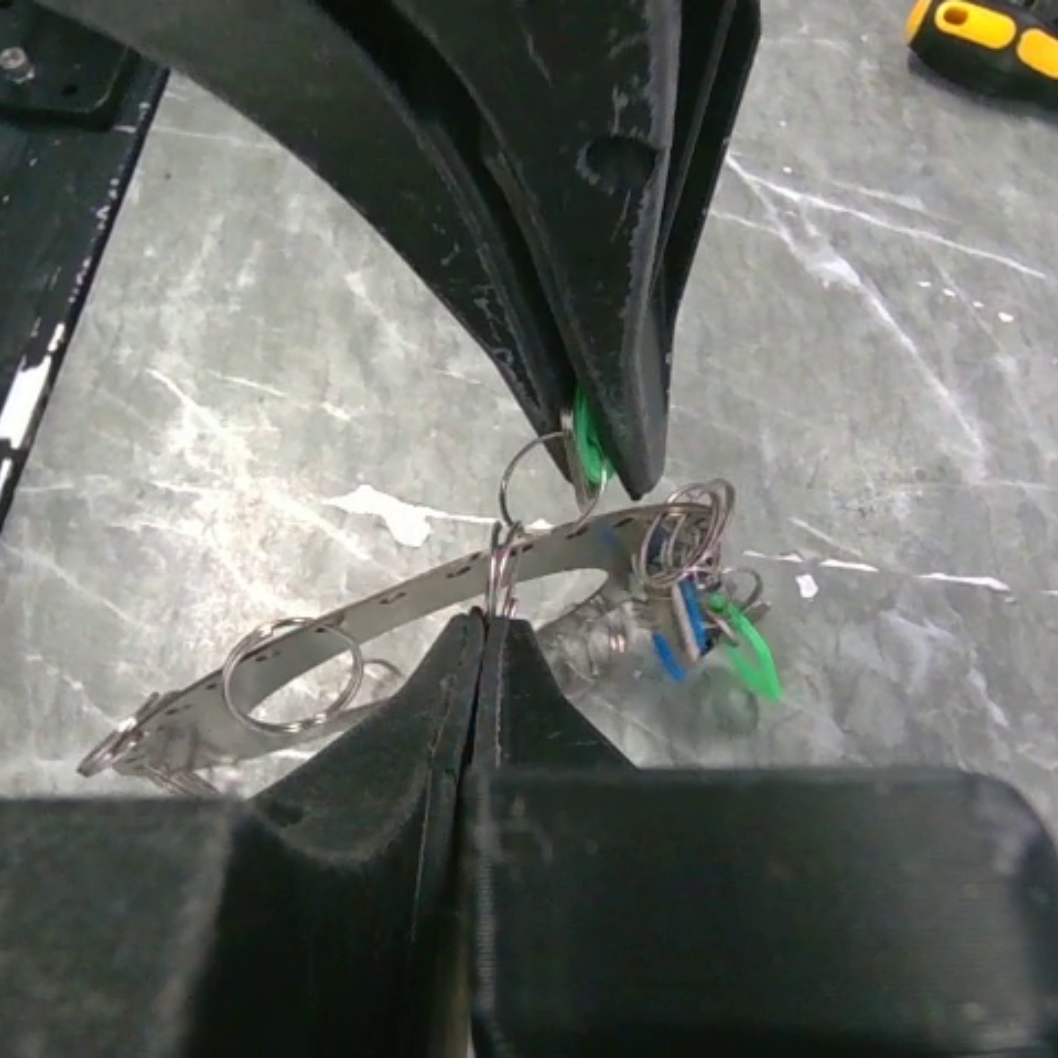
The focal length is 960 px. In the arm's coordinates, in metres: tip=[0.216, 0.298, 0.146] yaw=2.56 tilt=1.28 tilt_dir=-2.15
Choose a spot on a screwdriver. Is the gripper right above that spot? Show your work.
Screwdriver: pixel (1034, 67)
Going straight down, the gripper lands at: (503, 778)
Offset right in the picture ≈ 0.192 m
Offset up in the picture ≈ 0.253 m
Picture right, in the arm's axes = (cos(yaw), sin(yaw)) = (cos(2.56), sin(2.56)) = (-0.836, 0.549)
Picture up, in the arm's axes = (-sin(yaw), cos(yaw)) = (-0.549, -0.836)
Move = offset right * picture right + offset up * picture up = 0.192 * (-0.836, 0.549) + 0.253 * (-0.549, -0.836) = (-0.299, -0.106) m
New position = tip + move = (0.216, 0.298) + (-0.299, -0.106) = (-0.083, 0.192) m
Distance to move = sqrt((-0.299)^2 + (-0.106)^2) = 0.317 m
Lined up (within 0.02 m)? 0.317 >= 0.02, so no
